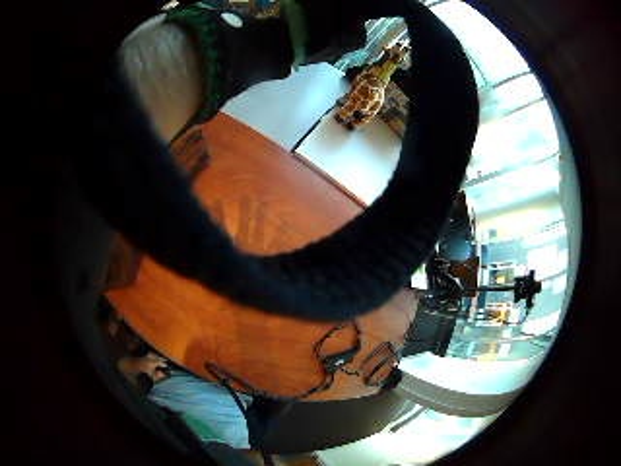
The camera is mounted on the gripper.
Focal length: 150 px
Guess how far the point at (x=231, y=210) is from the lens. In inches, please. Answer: Somewhere near 11 inches.
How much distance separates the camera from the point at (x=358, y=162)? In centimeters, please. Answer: It's roughly 44 centimeters from the lens.
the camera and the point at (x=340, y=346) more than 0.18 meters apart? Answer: yes
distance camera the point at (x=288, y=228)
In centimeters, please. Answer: Somewhere near 33 centimeters.
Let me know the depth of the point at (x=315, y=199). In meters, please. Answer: 0.37 meters from the camera.
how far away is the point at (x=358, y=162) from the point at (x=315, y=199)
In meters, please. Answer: ~0.21 meters
